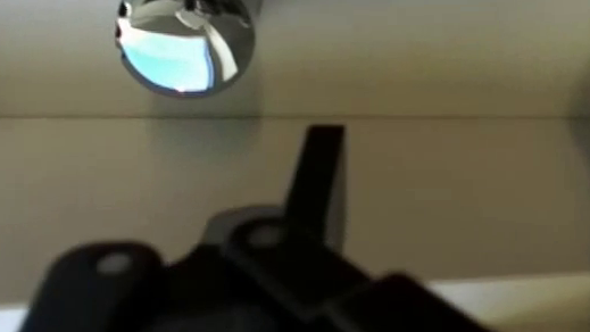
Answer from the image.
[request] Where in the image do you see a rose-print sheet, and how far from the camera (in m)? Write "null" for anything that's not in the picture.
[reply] null
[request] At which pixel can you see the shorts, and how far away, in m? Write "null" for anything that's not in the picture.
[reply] null
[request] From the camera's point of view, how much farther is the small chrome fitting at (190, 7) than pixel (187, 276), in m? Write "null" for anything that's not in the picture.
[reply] by 0.127 meters
